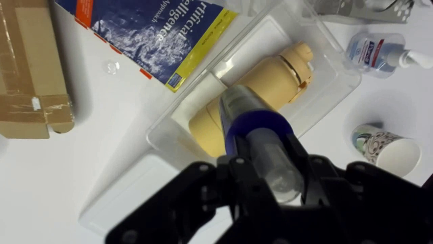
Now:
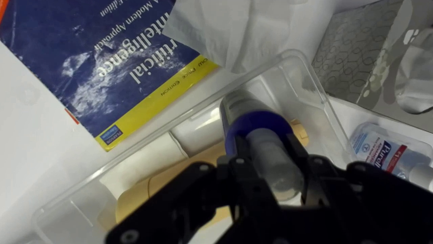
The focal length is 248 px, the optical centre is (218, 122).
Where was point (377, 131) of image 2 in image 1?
[365, 37]
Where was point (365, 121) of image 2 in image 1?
[357, 32]
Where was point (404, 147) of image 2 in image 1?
[382, 40]
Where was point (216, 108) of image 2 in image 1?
[241, 47]
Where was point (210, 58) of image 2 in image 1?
[231, 9]
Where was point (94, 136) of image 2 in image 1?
[164, 83]
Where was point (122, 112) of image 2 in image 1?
[179, 62]
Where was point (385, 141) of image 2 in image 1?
[370, 41]
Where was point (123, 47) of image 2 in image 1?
[170, 16]
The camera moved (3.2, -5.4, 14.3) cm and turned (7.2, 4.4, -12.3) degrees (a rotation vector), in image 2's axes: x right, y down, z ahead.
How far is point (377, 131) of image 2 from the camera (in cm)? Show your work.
In image 1: (365, 37)
Lens distortion: small
With the camera's turn undone = (365, 37) rotated by (-7.2, -4.4, 12.3) degrees = (347, 102)
Parallax in x = 347 − 377 = -30 px
Pixels from centre = 347 − 218 = 129 px
Depth = (focal length × move right − pixels from centre × move ahead) ÷ parallax = (248 × 3.2 − 129 × 14.3) ÷ (-30) = (793.6 − 1844.7) ÷ (-30) = -1051.1 ÷ (-30) = 35.0 cm
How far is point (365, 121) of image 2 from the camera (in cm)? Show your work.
In image 1: (357, 32)
Lens distortion: small
With the camera's turn undone = (357, 32) rotated by (-7.2, -4.4, 12.3) degrees = (341, 96)
Parallax in y = 96 − 121 = -25 px
Pixels from centre = 96 − 122 = -26 px
Depth = (focal length × move down − pixels from centre × move ahead) ÷ parallax = (248 × (-5.4) − (-26) × 14.3) ÷ (-25) = (-1339.2 − (-371.8)) ÷ (-25) = -967.4 ÷ (-25) = 38.7 cm
